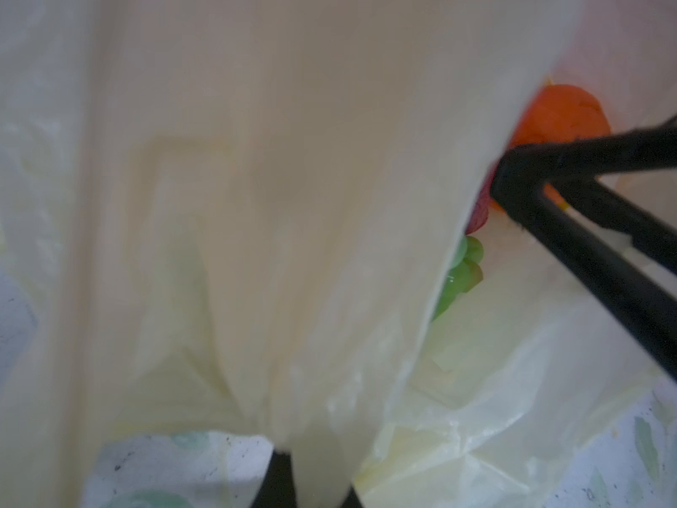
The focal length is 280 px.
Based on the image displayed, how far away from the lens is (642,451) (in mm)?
219

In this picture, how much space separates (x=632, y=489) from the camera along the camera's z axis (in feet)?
0.717

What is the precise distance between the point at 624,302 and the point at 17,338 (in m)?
0.188

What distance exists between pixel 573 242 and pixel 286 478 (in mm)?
91

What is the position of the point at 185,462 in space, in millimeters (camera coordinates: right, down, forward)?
(-65, 83, 117)

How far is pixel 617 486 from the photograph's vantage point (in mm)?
211

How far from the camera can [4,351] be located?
0.307 ft

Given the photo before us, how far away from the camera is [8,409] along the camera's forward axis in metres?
0.096

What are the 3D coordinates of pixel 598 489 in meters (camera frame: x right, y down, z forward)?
(0.161, 0.137, 0.202)

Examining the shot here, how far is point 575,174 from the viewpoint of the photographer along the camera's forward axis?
0.274ft

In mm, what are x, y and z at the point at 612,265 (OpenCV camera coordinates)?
(65, 2, 76)

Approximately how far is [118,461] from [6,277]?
0.080 meters

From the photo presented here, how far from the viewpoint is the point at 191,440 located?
11.9cm

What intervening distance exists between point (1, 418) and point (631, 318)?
0.198 metres

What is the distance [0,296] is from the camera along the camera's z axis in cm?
9.4

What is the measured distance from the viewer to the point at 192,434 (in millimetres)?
121

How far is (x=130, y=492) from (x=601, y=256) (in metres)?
0.174
